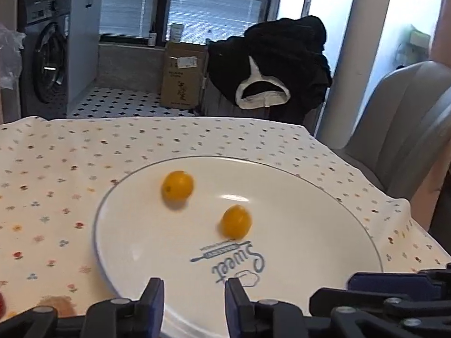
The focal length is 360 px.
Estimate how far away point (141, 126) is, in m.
0.45
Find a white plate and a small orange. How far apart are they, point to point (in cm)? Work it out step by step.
White plate: pixel (304, 244), depth: about 28.5 cm
Small orange: pixel (235, 222), depth: about 27.9 cm
Offset across the image: about 6.2 cm
Depth offset = 28.5 - 27.9 = 0.6 cm
Total distance = sqrt(offset across the image^2 + depth offset^2) = sqrt(6.2^2 + 0.6^2) = 6.2 cm
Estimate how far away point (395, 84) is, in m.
1.02
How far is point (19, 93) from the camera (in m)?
1.40
